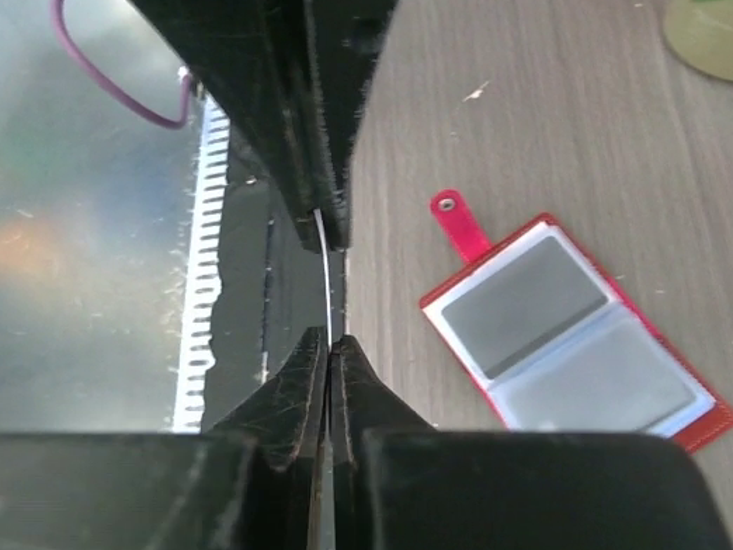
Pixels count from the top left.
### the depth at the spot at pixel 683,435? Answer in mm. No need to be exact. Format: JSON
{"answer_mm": 302}

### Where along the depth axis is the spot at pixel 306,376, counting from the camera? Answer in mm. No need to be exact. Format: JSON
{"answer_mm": 106}

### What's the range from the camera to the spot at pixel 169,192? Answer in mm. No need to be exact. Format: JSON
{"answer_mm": 454}

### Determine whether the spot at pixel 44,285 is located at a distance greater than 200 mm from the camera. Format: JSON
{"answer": true}

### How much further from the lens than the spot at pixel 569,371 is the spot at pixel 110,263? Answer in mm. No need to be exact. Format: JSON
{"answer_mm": 125}

